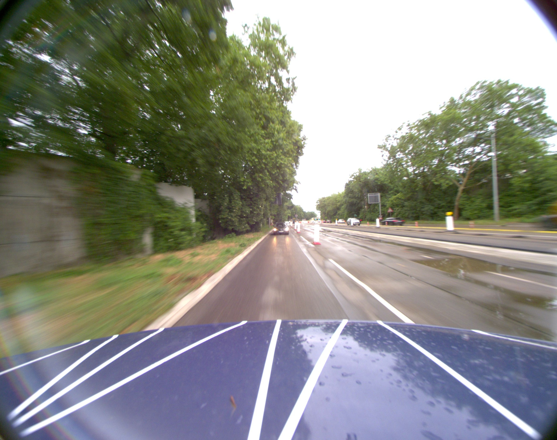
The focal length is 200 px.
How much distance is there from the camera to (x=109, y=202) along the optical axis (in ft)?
25.1

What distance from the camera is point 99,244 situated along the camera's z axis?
739 centimetres

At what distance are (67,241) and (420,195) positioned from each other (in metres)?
43.1

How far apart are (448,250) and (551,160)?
77.0 feet

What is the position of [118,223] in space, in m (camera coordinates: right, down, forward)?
(-6.48, 0.05, 7.87)

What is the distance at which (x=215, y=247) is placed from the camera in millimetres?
11941

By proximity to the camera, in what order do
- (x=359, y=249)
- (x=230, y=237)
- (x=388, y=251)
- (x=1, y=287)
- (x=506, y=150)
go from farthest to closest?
(x=506, y=150), (x=230, y=237), (x=359, y=249), (x=388, y=251), (x=1, y=287)

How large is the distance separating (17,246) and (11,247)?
129mm

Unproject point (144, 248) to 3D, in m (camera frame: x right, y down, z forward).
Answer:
(-6.27, 1.22, 9.10)

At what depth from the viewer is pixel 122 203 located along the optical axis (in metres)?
8.04

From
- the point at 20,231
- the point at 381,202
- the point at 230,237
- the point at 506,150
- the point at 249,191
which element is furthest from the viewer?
the point at 381,202

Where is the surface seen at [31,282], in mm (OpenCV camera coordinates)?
(-7483, 1814, 5905)

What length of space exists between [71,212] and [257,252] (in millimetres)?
7532

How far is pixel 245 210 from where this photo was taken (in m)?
19.4

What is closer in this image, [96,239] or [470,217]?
[96,239]

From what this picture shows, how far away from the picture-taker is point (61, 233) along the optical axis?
22.4 ft

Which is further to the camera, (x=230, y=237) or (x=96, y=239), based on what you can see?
(x=230, y=237)

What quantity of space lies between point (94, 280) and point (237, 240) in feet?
35.0

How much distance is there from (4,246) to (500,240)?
69.1 ft

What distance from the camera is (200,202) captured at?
20424mm

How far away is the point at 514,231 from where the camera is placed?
46.4ft

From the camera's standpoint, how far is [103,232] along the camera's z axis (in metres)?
7.42

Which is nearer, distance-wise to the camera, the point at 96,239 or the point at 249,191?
the point at 96,239
